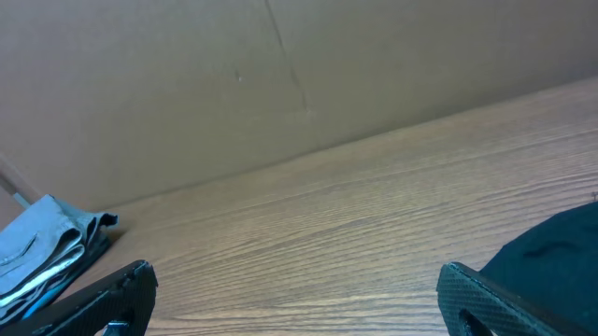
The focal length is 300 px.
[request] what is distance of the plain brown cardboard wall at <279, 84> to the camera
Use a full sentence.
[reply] The plain brown cardboard wall at <279, 84> sits 0.581 m from the camera.
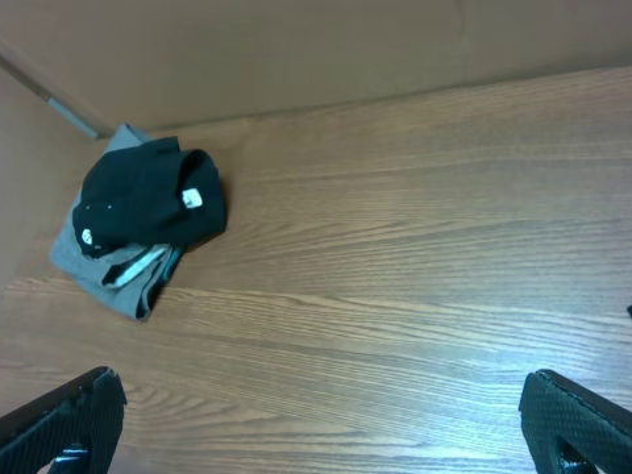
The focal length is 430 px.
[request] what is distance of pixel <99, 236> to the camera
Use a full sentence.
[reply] Pixel <99, 236> sits 0.694 m from the camera.
